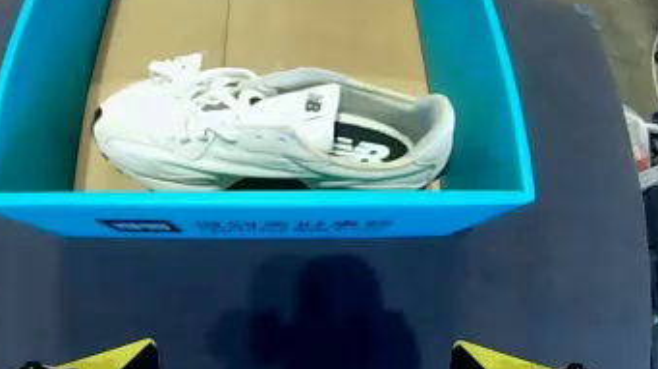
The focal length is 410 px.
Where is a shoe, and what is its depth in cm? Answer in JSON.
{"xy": [188, 130], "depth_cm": 28.0}
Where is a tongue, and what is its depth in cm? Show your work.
Pixel: (307, 111)
Opposite edges: (242, 117), (334, 117)
Size in the image = 334 - 242 = 92 px
True size ≈ 6.3 cm
Distance = focal length * true size / size in the image = 410 * 6.3 / 92 = 28.1 cm
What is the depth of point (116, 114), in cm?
29.6
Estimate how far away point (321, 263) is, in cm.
35.5
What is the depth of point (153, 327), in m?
0.330
